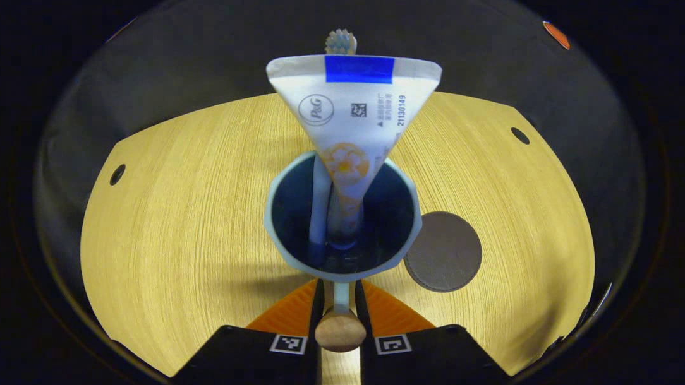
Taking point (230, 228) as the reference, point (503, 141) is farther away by 111 millimetres.
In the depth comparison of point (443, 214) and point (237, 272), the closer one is point (237, 272).
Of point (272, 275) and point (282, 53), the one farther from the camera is point (282, 53).
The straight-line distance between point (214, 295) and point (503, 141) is 591 millimetres.
